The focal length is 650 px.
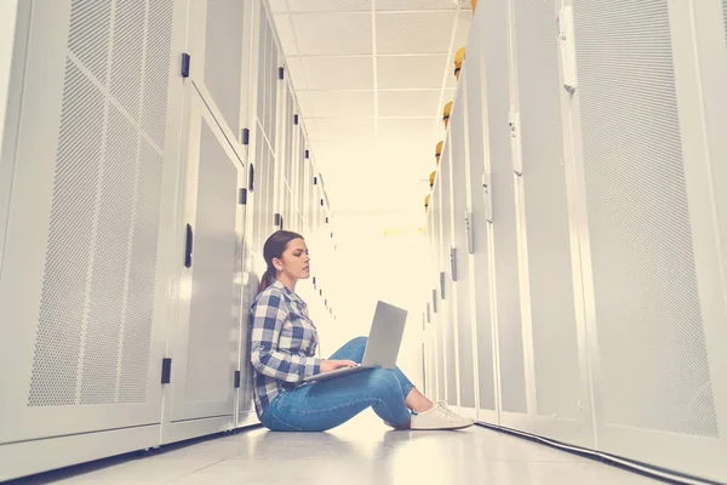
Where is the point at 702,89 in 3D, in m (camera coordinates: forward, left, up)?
(1.01, -0.53, 0.24)

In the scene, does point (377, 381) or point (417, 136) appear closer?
point (377, 381)

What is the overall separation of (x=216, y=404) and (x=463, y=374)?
5.51 ft

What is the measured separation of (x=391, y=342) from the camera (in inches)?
116

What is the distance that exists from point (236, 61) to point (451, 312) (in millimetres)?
2246

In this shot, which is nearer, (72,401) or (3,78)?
(3,78)

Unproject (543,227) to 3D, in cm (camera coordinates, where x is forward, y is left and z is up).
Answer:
(194, -54, 5)

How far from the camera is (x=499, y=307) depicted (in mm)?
2609

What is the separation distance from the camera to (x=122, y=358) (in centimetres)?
158

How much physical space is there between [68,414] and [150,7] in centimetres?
109

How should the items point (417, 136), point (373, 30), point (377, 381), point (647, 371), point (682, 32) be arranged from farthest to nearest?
1. point (417, 136)
2. point (373, 30)
3. point (377, 381)
4. point (647, 371)
5. point (682, 32)

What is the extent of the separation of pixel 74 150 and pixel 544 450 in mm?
1462

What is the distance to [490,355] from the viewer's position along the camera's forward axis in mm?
2844

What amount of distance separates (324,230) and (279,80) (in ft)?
10.9

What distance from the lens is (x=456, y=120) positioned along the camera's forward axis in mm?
3930

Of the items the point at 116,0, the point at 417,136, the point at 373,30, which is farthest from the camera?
the point at 417,136

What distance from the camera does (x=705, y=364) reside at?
3.41 feet

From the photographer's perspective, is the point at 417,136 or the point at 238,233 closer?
the point at 238,233

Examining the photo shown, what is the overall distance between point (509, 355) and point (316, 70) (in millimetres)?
3498

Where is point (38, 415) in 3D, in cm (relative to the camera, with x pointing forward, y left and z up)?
(116, 58, -31)

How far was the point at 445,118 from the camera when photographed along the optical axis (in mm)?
4715

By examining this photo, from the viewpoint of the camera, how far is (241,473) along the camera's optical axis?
1.37m

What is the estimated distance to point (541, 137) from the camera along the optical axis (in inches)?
76.9
